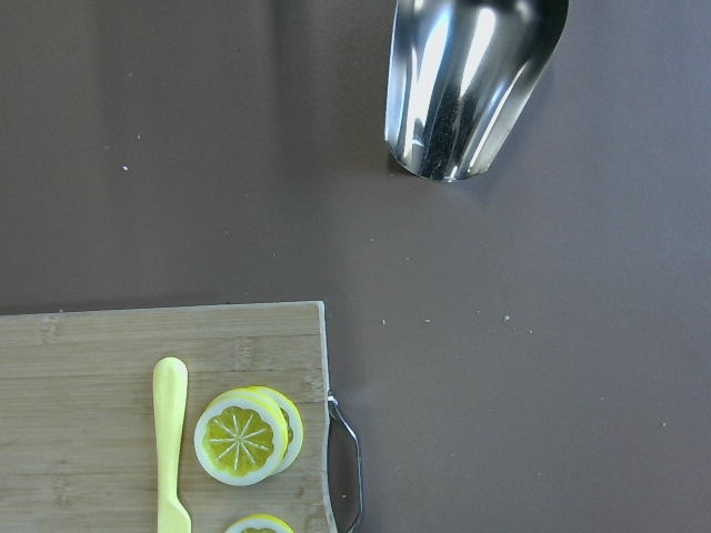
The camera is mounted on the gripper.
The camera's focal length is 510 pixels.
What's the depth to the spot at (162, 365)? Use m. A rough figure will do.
0.33 metres.
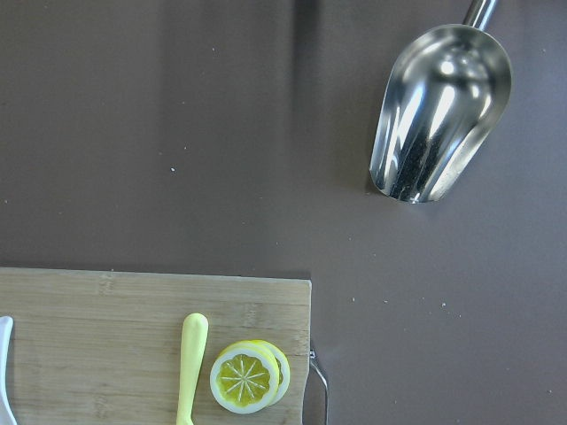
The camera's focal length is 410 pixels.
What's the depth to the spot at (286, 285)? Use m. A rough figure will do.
0.37 metres.
